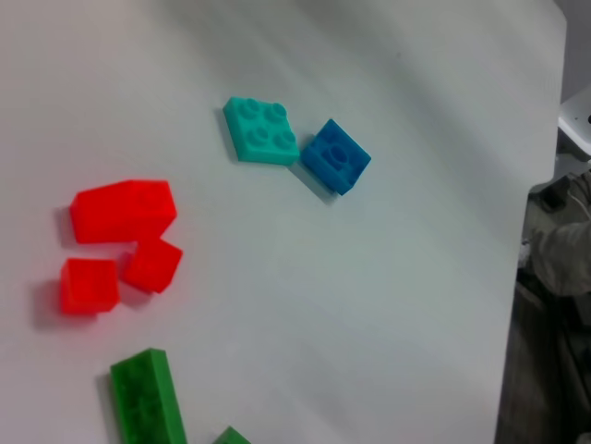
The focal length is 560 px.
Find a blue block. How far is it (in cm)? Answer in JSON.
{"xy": [333, 154], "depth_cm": 29.8}
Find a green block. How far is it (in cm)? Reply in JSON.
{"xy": [149, 411], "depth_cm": 17.5}
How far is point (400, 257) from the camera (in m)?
0.297
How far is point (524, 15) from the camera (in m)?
0.631
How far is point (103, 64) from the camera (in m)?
0.249
